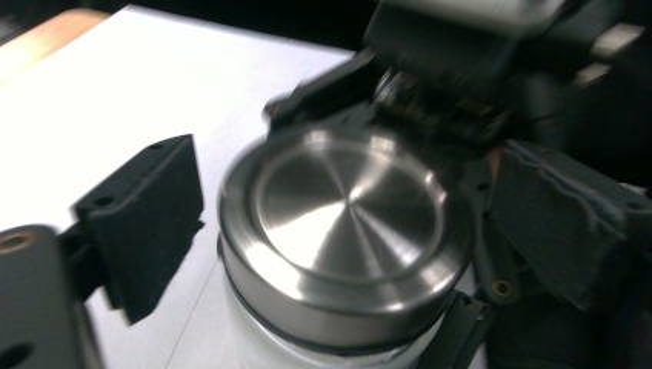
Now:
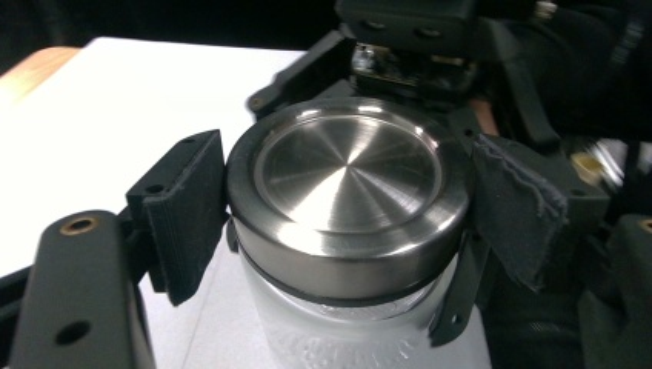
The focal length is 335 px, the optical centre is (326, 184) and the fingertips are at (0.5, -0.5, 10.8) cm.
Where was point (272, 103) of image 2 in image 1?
[289, 114]
